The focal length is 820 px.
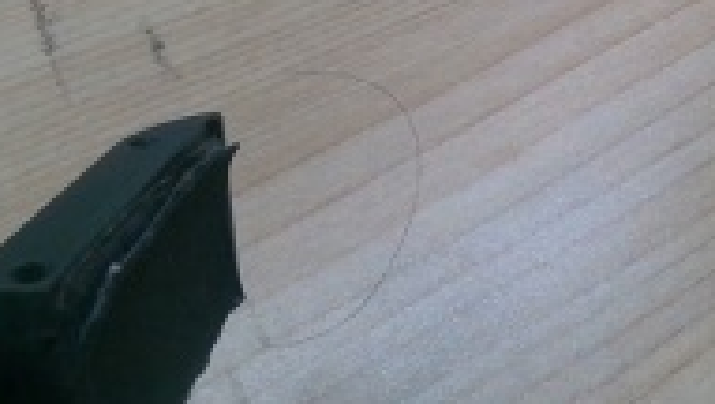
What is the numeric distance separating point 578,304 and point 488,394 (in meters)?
0.02

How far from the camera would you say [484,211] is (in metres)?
0.16

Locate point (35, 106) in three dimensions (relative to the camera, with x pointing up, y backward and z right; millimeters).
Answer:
(21, -179, -67)

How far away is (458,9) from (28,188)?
9.8 cm

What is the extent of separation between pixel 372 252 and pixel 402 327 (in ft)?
0.05

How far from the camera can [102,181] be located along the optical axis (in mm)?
83

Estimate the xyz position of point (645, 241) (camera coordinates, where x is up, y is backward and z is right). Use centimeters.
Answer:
(-0.8, -15.9, 5.8)

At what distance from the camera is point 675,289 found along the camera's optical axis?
6.09 inches

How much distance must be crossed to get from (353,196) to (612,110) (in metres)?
0.06

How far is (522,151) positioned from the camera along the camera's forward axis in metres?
0.17

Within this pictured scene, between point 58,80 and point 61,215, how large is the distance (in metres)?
0.11

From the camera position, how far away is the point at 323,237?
0.537ft

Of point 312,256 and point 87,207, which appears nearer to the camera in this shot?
point 87,207

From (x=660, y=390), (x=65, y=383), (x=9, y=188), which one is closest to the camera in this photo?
(x=65, y=383)

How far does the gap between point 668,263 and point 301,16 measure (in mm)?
96

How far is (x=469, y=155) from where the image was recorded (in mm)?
169

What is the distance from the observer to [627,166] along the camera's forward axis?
0.545ft

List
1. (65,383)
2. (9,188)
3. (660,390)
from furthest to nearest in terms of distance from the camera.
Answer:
(9,188) > (660,390) > (65,383)

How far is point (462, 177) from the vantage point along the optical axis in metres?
0.17

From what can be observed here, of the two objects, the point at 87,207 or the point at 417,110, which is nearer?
the point at 87,207

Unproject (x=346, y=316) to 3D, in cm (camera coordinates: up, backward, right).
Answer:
(-2.1, -15.7, -0.1)

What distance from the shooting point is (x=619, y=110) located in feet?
0.56
